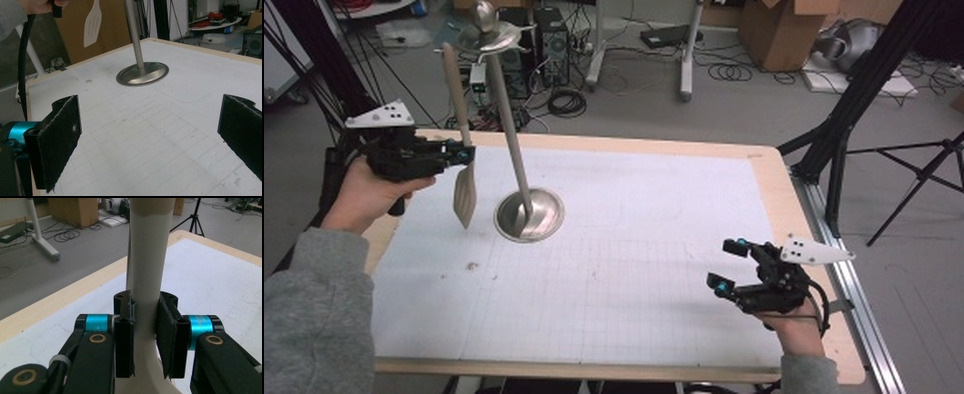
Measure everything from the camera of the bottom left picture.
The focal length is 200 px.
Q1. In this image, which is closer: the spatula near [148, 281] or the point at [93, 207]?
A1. Going with the spatula near [148, 281].

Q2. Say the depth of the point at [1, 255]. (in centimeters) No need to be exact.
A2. Approximately 169 centimeters.

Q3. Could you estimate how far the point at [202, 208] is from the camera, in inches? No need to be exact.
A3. 123 inches from the camera.

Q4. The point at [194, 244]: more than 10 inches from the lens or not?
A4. yes

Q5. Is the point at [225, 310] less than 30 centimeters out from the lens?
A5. no

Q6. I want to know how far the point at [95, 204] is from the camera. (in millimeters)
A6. That's 2195 millimeters.

